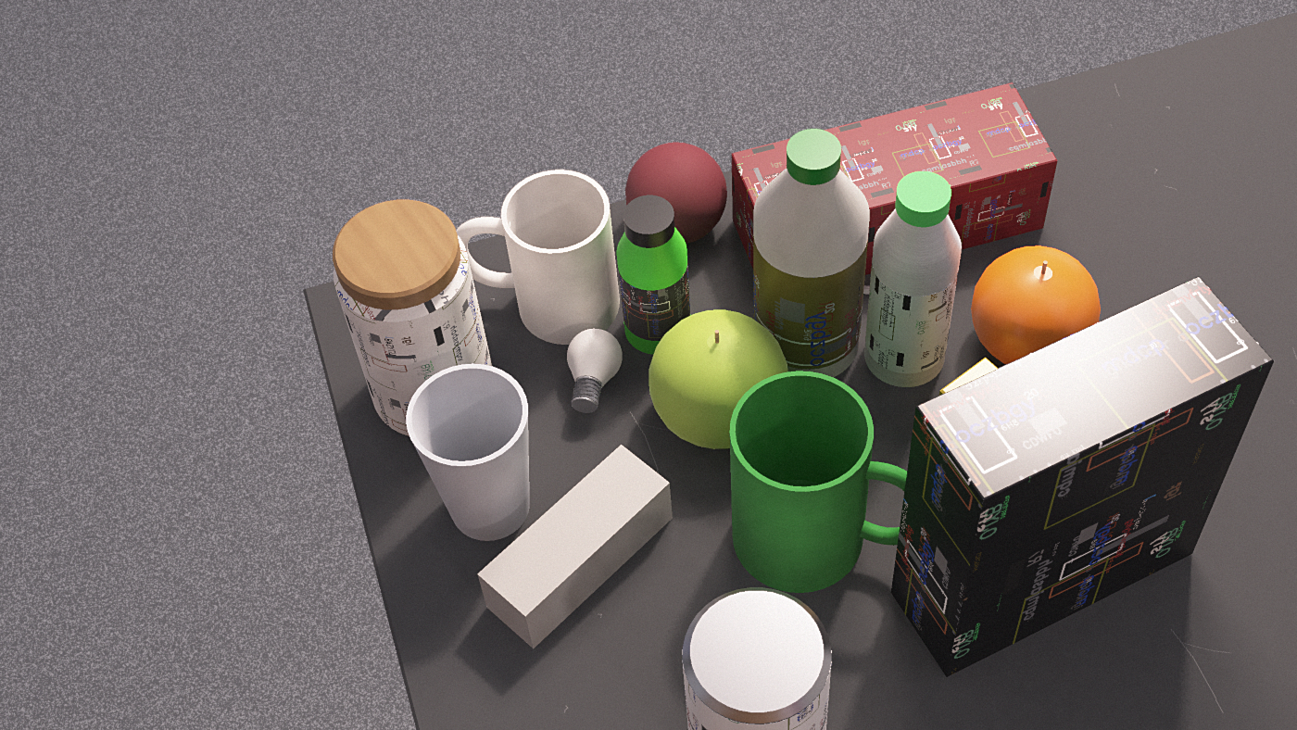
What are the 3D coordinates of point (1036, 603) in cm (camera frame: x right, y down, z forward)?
(21.0, 12.9, 93.2)

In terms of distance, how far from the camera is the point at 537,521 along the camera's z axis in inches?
38.58

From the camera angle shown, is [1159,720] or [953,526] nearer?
[953,526]

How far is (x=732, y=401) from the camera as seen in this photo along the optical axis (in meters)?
0.993

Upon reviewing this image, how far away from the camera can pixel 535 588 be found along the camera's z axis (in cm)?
95.5

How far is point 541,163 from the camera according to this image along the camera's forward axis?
239.8 cm

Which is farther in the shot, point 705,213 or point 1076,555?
point 705,213

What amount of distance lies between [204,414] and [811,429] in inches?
53.92

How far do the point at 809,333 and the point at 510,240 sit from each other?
0.188 m

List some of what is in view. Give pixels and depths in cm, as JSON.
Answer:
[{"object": "mug", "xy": [803, 451], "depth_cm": 100.3}]

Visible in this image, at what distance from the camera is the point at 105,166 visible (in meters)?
2.439

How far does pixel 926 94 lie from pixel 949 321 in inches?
57.54

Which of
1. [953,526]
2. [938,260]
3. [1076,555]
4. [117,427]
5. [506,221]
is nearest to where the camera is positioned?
[953,526]

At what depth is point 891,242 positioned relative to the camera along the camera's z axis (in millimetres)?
976

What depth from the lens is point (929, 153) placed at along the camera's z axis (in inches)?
42.82

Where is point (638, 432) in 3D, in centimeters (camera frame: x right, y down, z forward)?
(-0.6, 4.1, 105.9)

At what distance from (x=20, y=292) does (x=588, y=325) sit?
146.9cm

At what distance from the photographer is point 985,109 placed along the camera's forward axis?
1107mm
